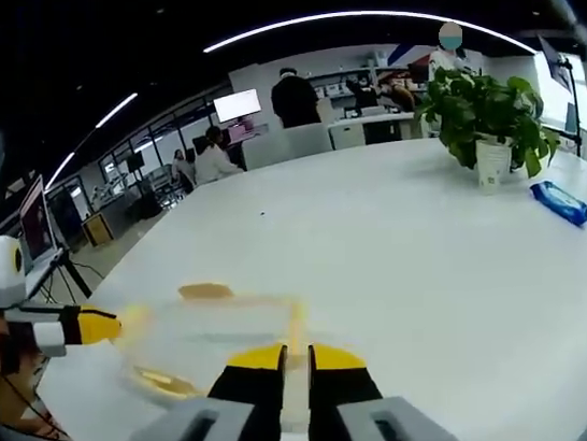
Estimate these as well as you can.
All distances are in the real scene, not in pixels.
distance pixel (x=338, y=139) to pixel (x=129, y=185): 452.5cm
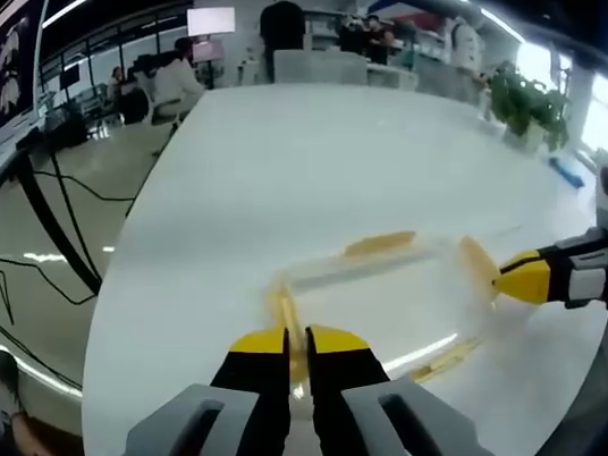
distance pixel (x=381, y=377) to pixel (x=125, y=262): 27.8cm
